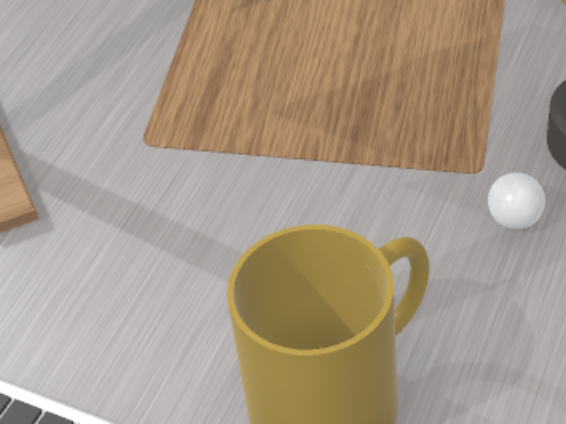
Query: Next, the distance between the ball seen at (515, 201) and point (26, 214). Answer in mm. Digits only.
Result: 285
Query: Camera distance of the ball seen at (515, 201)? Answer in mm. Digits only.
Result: 716
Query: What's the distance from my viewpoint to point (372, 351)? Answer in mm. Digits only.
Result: 586
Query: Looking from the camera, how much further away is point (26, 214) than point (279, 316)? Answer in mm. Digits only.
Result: 105
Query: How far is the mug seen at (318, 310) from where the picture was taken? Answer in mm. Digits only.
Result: 665
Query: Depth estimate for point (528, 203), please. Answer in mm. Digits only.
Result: 717
